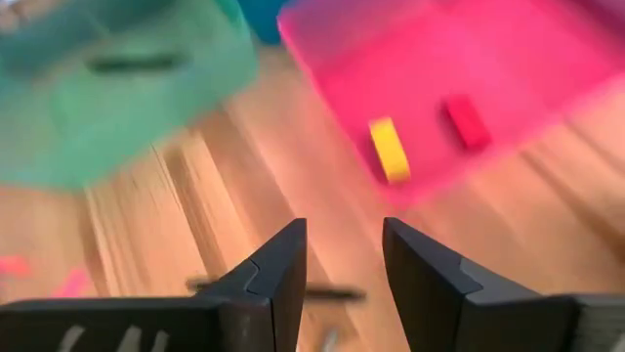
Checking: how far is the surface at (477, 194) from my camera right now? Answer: 9.7 inches from the camera.
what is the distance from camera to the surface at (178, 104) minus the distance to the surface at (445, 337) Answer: The surface at (178, 104) is farther by 9.0 inches.
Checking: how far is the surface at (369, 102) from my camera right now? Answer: 11.6 inches from the camera.
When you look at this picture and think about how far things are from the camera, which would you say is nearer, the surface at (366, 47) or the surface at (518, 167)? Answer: the surface at (518, 167)
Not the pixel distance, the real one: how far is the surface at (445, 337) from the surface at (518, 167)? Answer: I get 9.0 inches.
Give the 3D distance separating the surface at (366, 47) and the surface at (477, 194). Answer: I'd say 6.9 inches.
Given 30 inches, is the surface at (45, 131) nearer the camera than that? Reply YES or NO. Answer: YES.
